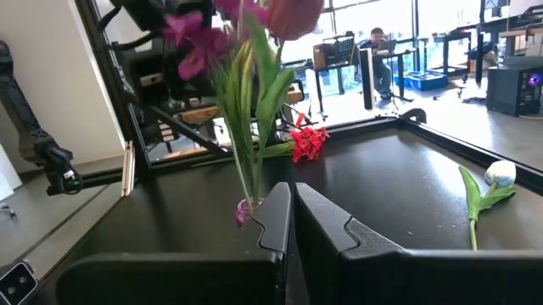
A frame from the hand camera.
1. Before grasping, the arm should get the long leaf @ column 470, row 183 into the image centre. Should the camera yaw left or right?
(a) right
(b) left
a
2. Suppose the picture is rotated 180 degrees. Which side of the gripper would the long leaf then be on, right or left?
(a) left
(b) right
a
